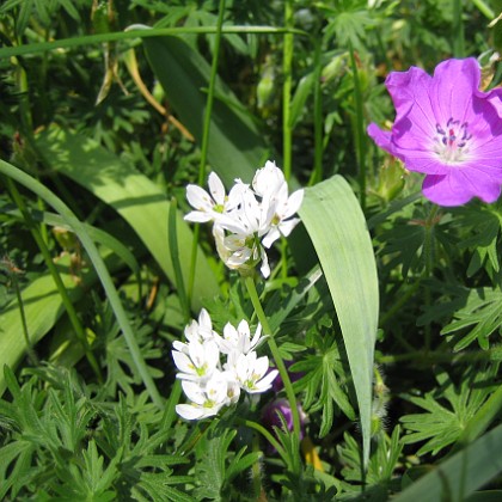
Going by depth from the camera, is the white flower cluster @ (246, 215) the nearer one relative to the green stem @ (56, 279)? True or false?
True.

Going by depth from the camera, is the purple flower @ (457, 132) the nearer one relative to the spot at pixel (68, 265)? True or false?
True.

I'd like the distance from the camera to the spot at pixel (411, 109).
~28.7 cm.

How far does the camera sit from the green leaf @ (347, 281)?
~26.7 cm.

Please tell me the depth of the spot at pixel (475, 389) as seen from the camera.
~28.6 cm.

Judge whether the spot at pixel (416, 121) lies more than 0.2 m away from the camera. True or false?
True.

